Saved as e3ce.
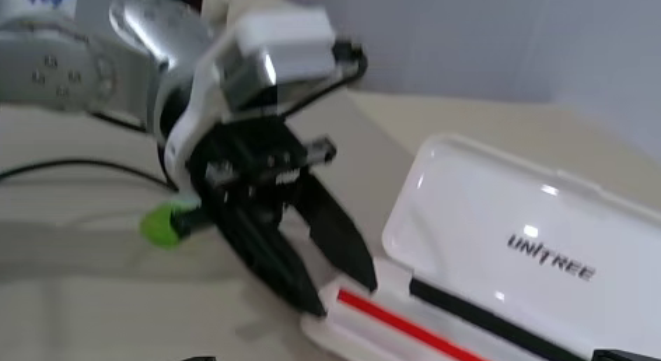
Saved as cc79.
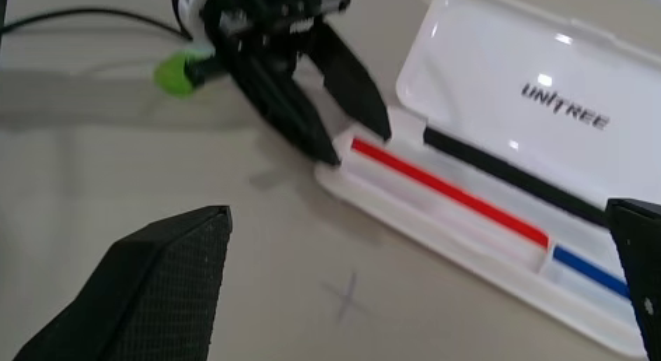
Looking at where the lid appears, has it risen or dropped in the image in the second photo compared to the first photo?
risen

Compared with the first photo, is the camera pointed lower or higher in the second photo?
lower

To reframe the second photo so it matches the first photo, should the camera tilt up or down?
up

